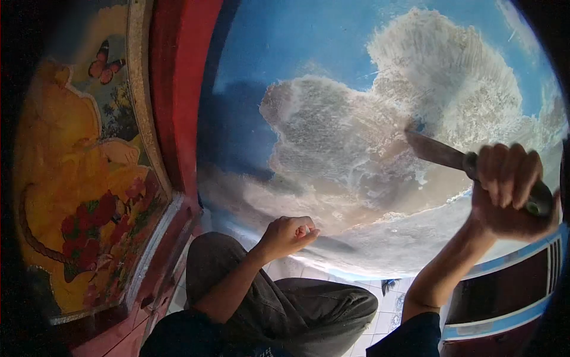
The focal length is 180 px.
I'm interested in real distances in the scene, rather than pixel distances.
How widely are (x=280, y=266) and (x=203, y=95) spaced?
0.918 m

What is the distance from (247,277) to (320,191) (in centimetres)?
22.3

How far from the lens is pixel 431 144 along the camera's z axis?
0.524ft

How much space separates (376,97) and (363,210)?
255 millimetres

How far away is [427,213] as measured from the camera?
310 mm

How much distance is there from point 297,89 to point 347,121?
2.96 inches

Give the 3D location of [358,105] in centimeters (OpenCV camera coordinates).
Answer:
(7.6, -9.0, 19.7)

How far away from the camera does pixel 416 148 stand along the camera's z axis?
0.655 ft

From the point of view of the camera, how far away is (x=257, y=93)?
227mm

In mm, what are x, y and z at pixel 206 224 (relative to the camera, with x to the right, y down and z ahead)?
(-463, 229, 868)

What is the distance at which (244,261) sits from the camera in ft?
1.031

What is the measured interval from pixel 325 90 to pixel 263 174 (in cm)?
23.7

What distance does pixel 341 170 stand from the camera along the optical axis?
29.8 cm

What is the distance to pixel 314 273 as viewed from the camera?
39.91 inches

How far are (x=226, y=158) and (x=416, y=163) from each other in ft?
1.223

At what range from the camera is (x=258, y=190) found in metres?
0.462

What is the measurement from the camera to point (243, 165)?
0.391 metres

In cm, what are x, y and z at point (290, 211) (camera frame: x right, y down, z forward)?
(-1.2, 8.1, 48.8)
